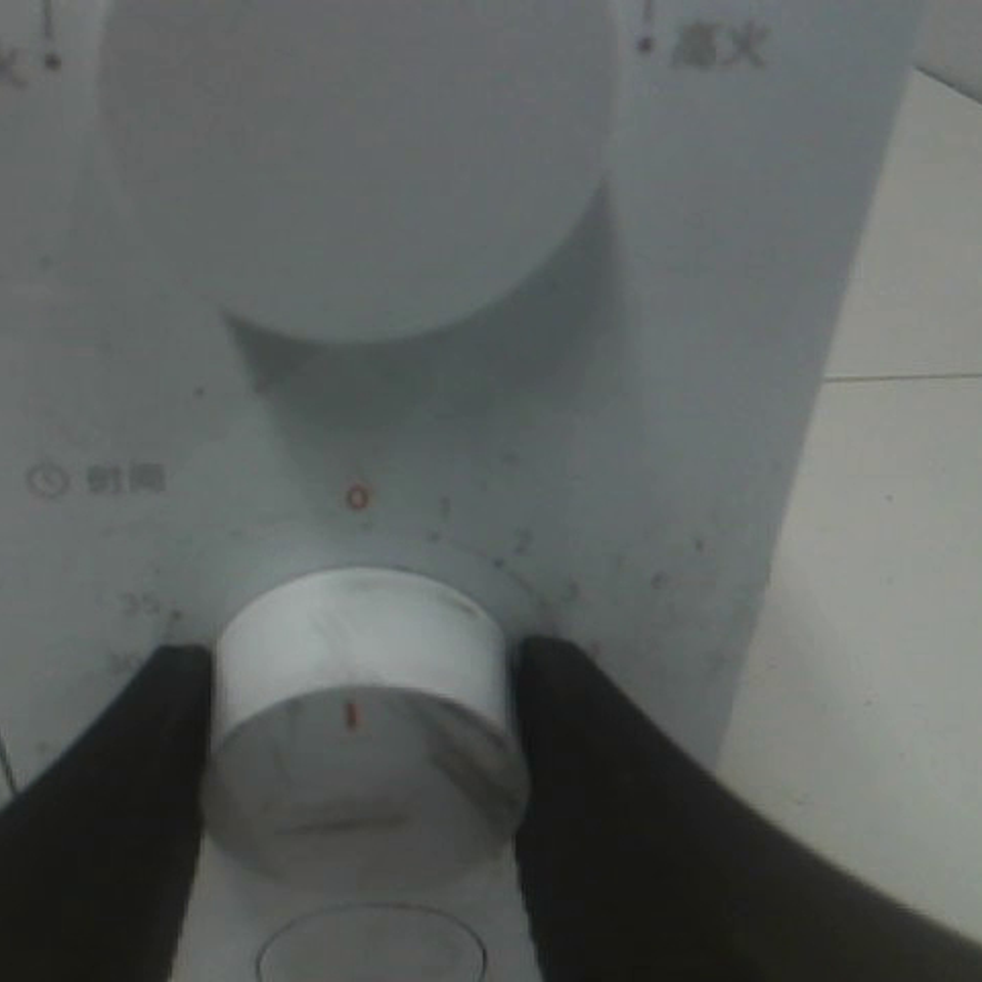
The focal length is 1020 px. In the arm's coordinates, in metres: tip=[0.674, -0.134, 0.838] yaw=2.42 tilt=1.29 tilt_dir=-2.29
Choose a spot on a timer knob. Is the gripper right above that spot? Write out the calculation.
Timer knob: at (356, 743)
Spot straight below the gripper: (356, 716)
Gap right in the image: about -0.001 m
Gap up in the image: about -0.010 m
Image right, in the arm's axes = (cos(yaw), sin(yaw)) = (cos(2.42), sin(2.42)) = (-0.751, 0.661)
Image up, in the arm's axes = (-sin(yaw), cos(yaw)) = (-0.661, -0.751)
Move = gap right * image right + gap up * image up = -0.001 * (-0.751, 0.661) + (-0.010) * (-0.661, -0.751) = (0.007, 0.007) m
Target = tip + move = (0.674, -0.134) + (0.007, 0.007) = (0.681, -0.127) m
Distance to move = sqrt(0.007^2 + 0.007^2) = 0.010 m
Lined up (within 0.02 m)? 0.010 < 0.02, so yes
